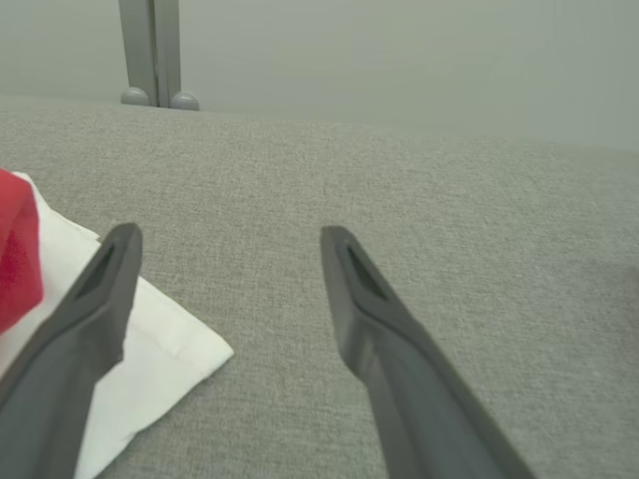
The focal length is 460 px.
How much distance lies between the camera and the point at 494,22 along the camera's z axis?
1.917 ft

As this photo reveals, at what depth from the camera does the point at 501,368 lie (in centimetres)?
20.6

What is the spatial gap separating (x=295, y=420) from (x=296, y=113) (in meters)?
0.531

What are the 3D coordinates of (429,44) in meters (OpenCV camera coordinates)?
(0.134, -0.242, 0.593)

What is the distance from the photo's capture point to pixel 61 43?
0.540 m

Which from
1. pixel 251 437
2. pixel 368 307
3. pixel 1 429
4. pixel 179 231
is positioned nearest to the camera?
pixel 1 429

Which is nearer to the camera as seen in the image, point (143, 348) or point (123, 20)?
point (143, 348)

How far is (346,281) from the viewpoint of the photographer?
0.305 ft

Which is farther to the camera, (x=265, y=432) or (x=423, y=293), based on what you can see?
(x=423, y=293)

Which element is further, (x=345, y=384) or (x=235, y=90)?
(x=235, y=90)

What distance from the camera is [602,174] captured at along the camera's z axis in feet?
1.128

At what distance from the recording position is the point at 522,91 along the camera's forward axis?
0.650 metres

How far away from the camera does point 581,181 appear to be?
33.0 cm

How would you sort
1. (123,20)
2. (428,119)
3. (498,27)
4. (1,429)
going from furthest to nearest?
(428,119), (498,27), (123,20), (1,429)

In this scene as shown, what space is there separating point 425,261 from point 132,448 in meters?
0.157

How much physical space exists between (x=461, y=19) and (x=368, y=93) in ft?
0.443

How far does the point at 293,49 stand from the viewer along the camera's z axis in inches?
22.82

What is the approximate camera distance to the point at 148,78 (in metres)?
0.593

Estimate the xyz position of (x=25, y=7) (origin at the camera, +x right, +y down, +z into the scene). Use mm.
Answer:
(-370, -298, 502)

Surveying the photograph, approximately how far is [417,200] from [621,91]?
53.6 cm

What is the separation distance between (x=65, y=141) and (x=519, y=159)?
302mm

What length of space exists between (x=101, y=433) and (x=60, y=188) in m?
0.143

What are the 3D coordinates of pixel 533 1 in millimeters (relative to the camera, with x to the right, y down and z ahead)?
(246, -277, 572)
